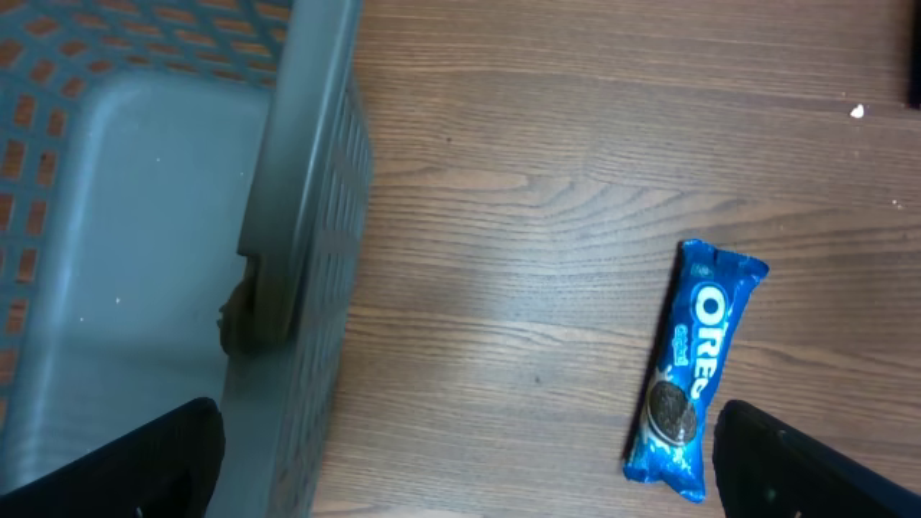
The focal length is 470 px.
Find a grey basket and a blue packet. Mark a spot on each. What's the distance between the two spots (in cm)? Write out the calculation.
Grey basket: at (187, 150), depth: about 38.7 cm
Blue packet: at (721, 275), depth: about 36.4 cm
Difference across the image: about 44.5 cm
Depth difference = 38.7 - 36.4 = 2.3 cm
Straight-line distance = sqrt(difference across the image^2 + depth difference^2) = sqrt(44.5^2 + 2.3^2) = 44.6 cm
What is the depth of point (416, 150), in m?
0.396
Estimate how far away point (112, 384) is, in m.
0.379
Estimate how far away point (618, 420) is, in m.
0.393
